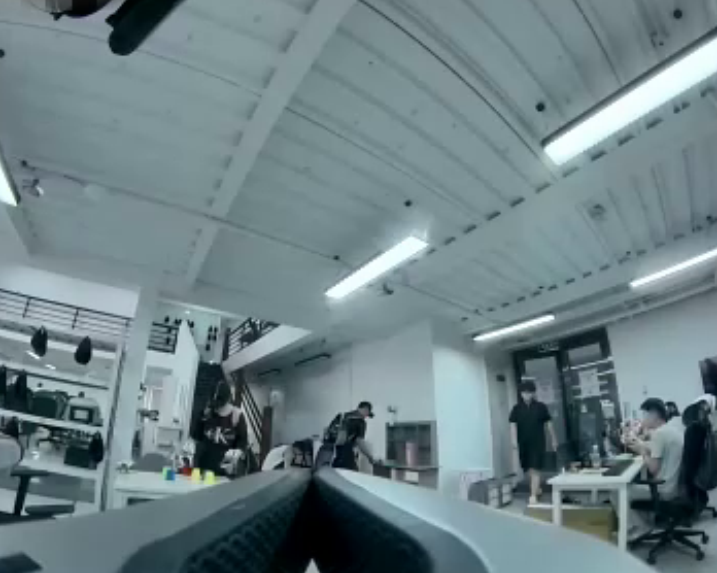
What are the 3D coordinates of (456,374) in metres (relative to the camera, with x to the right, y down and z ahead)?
(1.545, 1.339, 4.669)

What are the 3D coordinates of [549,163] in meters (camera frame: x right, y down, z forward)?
(1.441, -0.931, 2.144)

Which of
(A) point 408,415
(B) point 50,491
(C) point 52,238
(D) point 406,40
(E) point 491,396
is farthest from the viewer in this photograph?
(E) point 491,396

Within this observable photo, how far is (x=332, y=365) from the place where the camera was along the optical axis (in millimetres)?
5750

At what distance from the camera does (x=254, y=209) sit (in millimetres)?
2563

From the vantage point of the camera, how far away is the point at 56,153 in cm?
165.9

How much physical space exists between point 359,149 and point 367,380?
4.019 meters

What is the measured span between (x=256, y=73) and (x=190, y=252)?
2184 mm

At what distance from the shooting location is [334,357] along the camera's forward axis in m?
5.757

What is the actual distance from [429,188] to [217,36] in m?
1.782

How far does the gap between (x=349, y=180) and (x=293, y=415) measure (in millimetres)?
5499

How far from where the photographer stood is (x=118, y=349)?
241.9cm

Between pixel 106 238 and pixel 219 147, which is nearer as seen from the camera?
pixel 219 147

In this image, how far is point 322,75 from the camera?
1572mm

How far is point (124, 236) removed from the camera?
8.841ft

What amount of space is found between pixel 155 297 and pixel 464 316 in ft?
14.778

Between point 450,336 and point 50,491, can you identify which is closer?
point 50,491

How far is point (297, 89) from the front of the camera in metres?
1.640

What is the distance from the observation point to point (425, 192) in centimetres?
247.6

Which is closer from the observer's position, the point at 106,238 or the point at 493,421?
the point at 106,238

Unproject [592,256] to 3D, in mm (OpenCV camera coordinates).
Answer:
(2765, -394, 3307)

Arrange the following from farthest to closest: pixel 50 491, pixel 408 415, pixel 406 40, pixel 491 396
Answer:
pixel 491 396 > pixel 408 415 > pixel 50 491 > pixel 406 40

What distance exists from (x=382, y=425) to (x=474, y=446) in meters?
1.504
